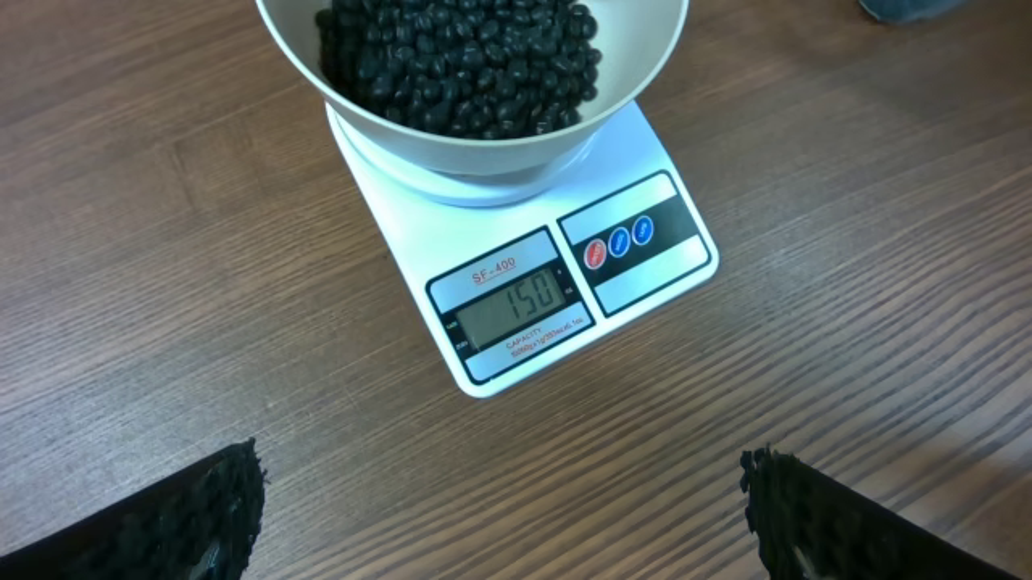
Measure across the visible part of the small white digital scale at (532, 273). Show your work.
Physical size ≈ 15.0 cm
Edge pixels: (395, 258), (652, 130)
Apparent size = √((652 - 395)² + (258 - 130)²) = 287 px
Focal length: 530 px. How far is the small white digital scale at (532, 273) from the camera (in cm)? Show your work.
Distance = focal length × physical size / apparent size = 530 × 15.0 / 287 = 27.7 cm
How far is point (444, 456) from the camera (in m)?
0.253
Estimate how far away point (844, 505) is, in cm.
7.5
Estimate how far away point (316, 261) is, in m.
0.267
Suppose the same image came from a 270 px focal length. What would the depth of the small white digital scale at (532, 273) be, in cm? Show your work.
Distance = focal length × physical size / apparent size = 270 × 15.0 / 287 = 14.1 cm
